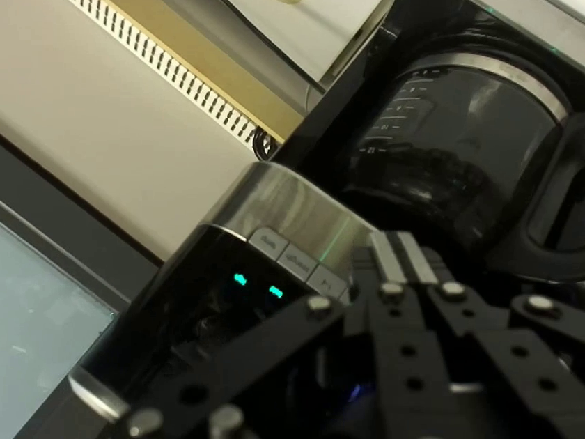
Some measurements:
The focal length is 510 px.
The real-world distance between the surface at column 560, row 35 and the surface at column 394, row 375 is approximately 31.9 centimeters.
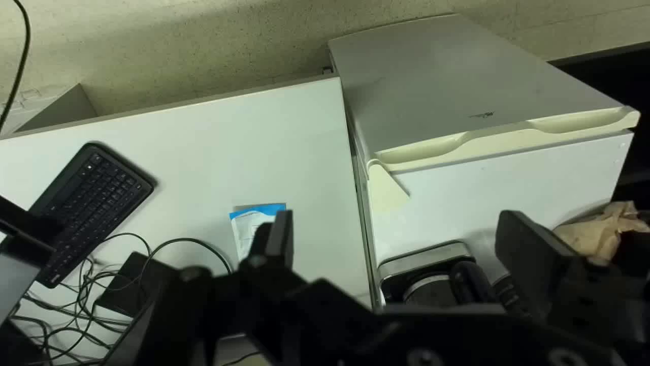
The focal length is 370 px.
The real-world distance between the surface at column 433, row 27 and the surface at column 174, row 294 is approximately 129.6 centimeters.
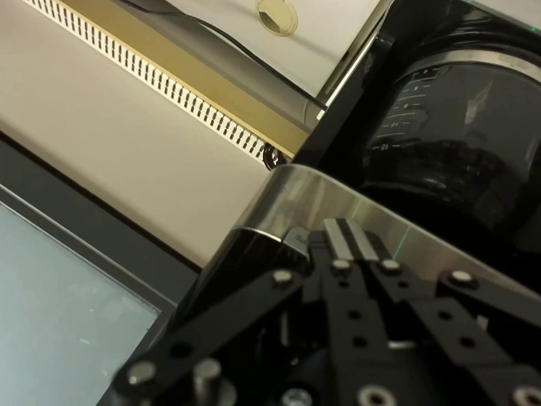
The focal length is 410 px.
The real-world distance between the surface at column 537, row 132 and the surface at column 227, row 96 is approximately 45.3 centimeters.
